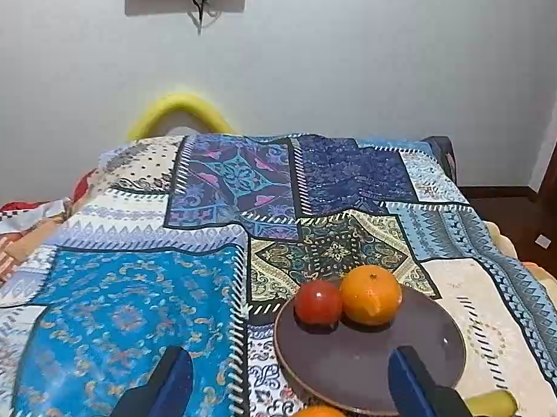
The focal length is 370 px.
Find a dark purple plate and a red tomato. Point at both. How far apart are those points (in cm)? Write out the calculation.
Dark purple plate: at (343, 365), depth ≈ 33.6 cm
Red tomato: at (316, 300), depth ≈ 35.7 cm
Offset in the image plane ≈ 6.5 cm
Depth offset = 35.7 − 33.6 = 2.1 cm
Total distance = √(offset in the image plane² + depth offset²) = √(6.5² + 2.1²) = 6.8 cm
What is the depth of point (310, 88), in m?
1.31
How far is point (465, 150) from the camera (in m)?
1.70
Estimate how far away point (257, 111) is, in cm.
131.0
